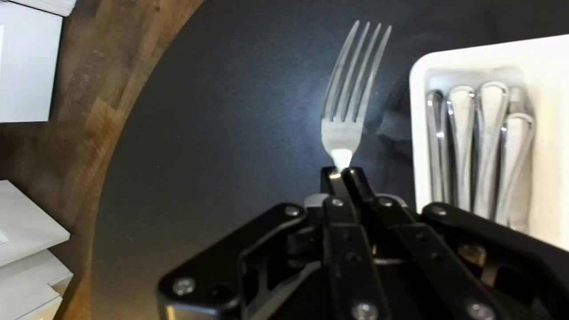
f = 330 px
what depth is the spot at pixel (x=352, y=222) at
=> 11.2 centimeters
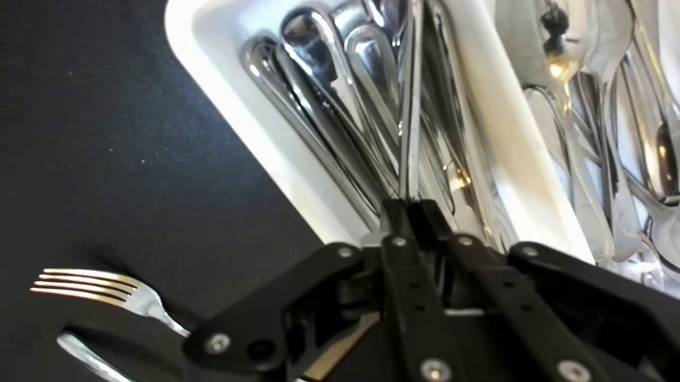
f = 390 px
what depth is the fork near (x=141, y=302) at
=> 24.3 centimeters
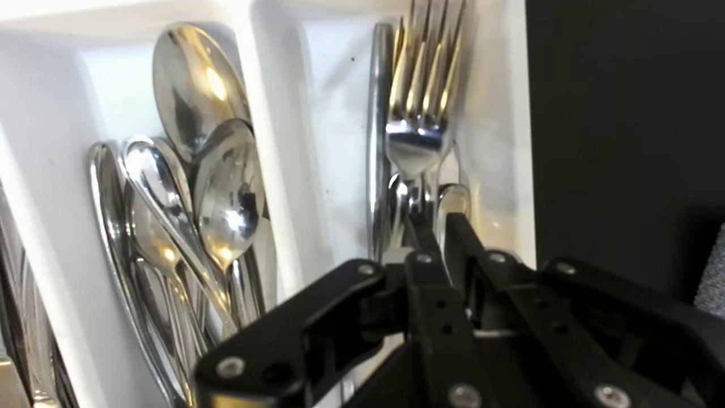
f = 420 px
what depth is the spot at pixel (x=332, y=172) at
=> 20.1 centimeters
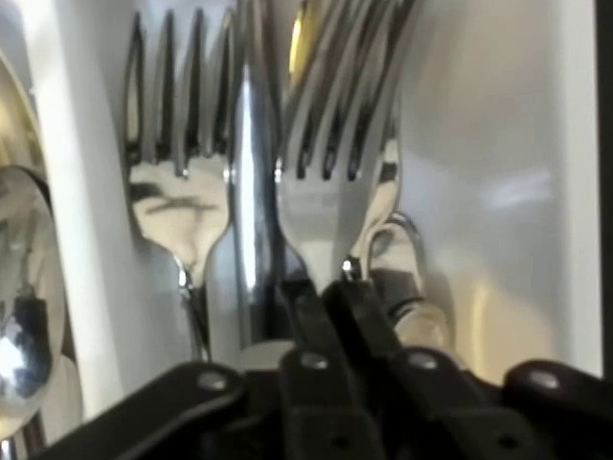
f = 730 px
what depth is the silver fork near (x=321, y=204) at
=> 17.4 centimeters
